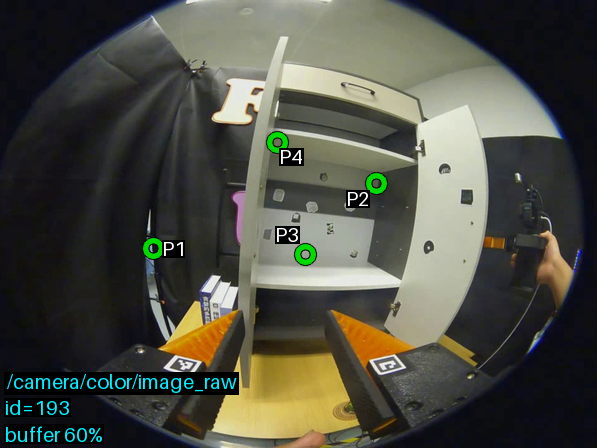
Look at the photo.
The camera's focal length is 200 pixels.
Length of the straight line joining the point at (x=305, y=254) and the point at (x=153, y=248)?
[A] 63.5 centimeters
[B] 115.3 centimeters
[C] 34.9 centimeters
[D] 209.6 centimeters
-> A
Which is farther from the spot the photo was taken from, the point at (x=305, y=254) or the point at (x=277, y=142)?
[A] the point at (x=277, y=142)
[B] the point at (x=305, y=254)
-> B
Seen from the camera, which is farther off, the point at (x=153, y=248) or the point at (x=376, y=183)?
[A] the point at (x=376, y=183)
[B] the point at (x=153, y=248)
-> A
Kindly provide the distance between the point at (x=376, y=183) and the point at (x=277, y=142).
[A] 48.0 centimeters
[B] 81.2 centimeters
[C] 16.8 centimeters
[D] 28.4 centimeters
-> A
